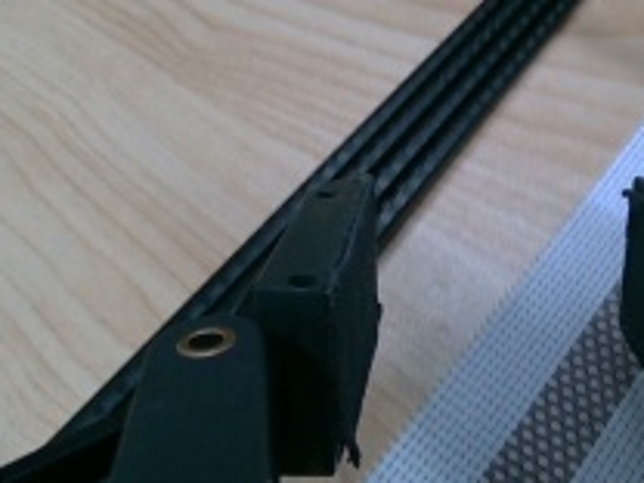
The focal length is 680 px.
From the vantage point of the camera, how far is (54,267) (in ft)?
0.475

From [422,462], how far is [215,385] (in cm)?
5.3

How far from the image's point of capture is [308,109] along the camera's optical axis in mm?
155

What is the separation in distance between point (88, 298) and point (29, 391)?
1.9 centimetres

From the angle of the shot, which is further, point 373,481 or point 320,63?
point 320,63

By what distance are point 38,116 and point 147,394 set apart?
0.125 metres

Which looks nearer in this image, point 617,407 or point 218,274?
point 617,407

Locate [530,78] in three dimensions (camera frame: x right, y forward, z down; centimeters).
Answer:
(4.7, 14.6, -3.7)

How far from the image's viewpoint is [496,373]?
11.2 centimetres

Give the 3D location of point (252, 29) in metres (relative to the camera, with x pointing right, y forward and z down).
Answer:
(-0.017, 0.174, -0.054)

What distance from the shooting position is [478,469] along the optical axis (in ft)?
0.342

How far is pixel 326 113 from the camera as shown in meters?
0.153

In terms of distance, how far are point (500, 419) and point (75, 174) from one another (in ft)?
0.346

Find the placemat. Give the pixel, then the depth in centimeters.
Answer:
[599,351], 10.9 centimeters

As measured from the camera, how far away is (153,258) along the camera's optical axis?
14.1cm

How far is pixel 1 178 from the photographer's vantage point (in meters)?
0.162

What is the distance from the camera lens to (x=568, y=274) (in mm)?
118

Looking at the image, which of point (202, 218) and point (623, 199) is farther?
point (202, 218)
